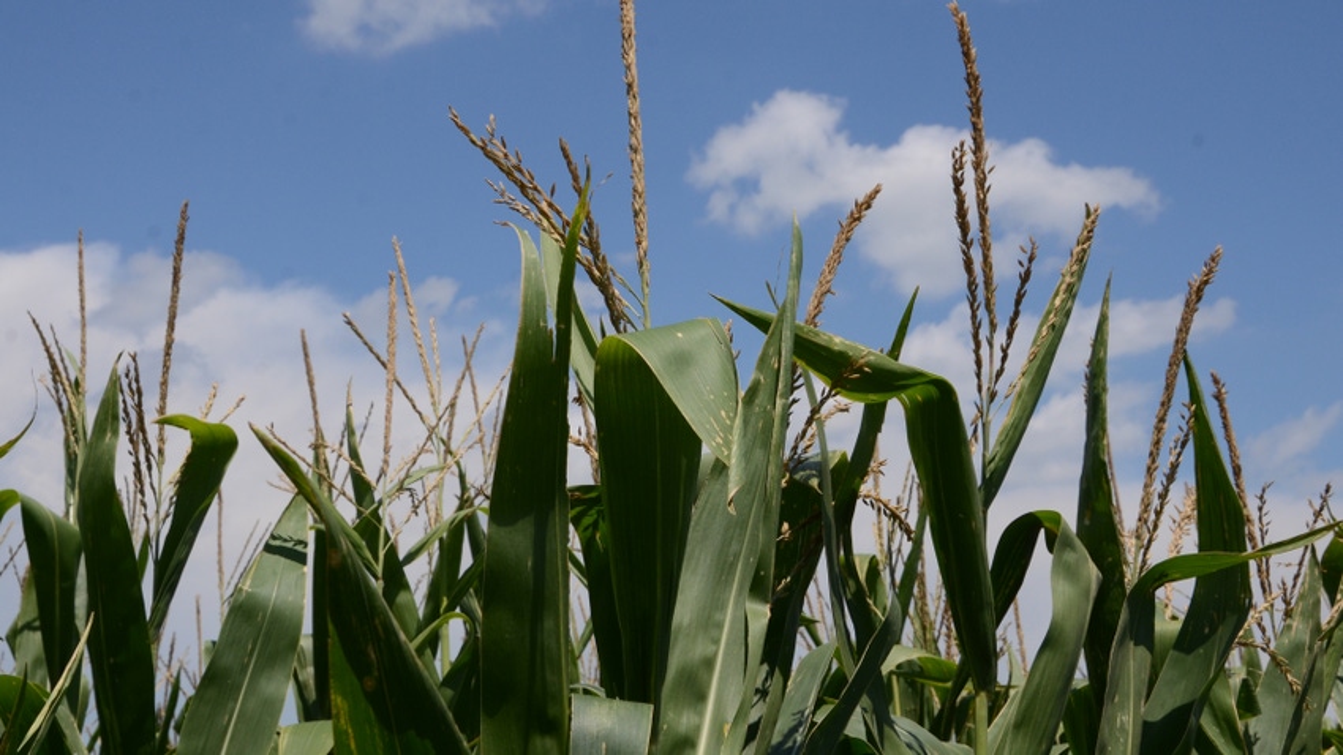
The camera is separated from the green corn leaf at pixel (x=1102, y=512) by 1.89 meters.
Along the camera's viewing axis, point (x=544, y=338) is 1.46 meters out.
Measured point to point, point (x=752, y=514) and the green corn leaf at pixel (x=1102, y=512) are 0.54 meters apart.
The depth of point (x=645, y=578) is 1.56 meters.
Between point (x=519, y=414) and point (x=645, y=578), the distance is 0.20 meters.
